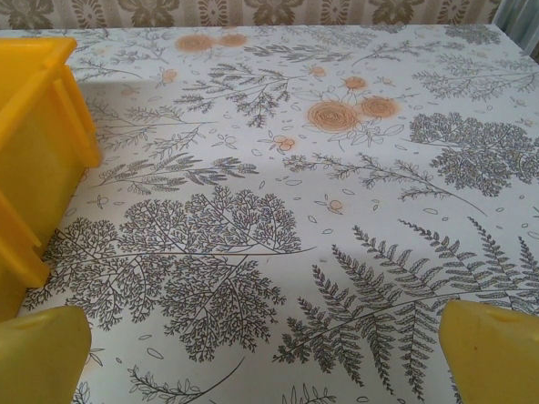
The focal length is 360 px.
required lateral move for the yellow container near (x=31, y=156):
left
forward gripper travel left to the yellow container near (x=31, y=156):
99 millimetres
